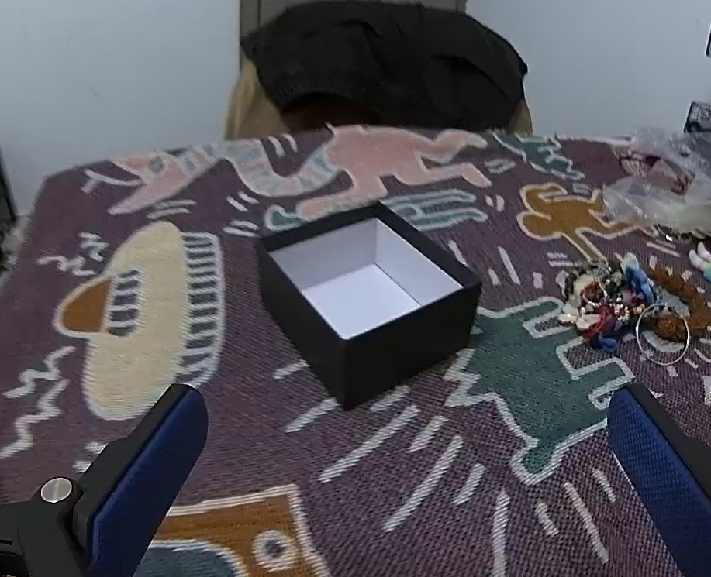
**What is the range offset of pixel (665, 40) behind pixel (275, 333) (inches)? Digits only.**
19.9

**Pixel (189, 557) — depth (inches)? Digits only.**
7.9

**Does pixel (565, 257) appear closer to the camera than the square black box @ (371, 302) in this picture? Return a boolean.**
False

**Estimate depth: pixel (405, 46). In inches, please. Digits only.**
28.0

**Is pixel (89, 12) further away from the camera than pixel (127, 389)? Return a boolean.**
True

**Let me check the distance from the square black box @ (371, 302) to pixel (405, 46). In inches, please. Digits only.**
21.5

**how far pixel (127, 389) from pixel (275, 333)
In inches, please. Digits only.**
4.4

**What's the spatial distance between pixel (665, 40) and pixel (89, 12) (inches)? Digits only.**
69.3

